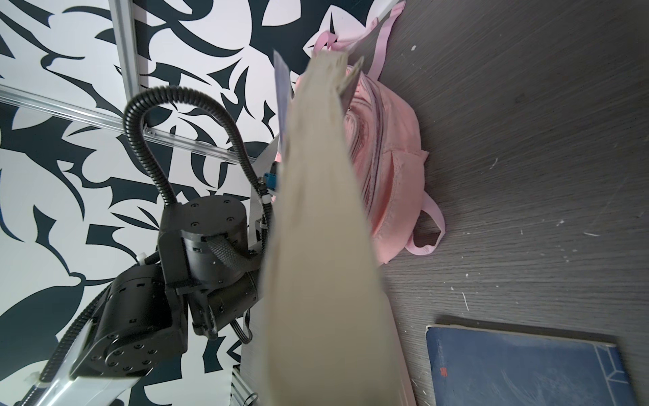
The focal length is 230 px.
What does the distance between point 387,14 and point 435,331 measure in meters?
0.47

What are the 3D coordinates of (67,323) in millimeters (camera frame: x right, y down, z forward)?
(-652, 298, 606)

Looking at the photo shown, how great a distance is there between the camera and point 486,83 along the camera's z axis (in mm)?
250

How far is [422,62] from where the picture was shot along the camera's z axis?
32.5 centimetres

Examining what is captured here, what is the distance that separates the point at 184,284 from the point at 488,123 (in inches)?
12.92

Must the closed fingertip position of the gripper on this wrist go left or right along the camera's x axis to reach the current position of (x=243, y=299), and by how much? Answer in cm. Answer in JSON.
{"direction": "left", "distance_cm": 6.1}

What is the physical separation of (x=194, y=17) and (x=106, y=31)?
0.21m

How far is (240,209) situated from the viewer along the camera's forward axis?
19.7 cm

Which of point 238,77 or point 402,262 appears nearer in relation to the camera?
point 402,262

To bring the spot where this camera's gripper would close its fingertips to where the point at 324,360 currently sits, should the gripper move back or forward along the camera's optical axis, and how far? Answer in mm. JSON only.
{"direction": "back", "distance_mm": 22}

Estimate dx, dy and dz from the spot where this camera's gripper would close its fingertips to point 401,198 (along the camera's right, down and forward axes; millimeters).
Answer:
(103, -57, 163)

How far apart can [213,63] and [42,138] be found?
56.0 centimetres

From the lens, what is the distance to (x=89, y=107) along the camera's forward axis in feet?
2.27

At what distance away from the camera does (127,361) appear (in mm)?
178

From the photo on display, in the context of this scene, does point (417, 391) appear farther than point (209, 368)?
No

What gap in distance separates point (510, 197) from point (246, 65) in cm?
58.6

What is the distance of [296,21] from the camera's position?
0.47 metres

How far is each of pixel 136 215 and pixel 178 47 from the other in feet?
1.65

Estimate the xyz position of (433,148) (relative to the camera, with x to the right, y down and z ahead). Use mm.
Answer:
(158, -68, 291)

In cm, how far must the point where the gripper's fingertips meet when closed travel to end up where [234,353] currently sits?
87.9

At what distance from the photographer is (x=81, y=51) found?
1.739 ft

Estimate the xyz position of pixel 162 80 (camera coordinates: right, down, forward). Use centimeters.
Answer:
(-39.4, -30.9, 60.3)

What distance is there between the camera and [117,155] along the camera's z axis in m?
0.74

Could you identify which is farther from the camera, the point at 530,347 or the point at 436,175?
the point at 436,175

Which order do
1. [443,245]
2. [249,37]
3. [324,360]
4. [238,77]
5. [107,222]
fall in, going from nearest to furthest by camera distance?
[324,360]
[443,245]
[249,37]
[238,77]
[107,222]

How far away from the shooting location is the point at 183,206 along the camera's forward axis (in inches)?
7.65

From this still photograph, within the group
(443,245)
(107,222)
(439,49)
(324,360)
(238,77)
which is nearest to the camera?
(324,360)
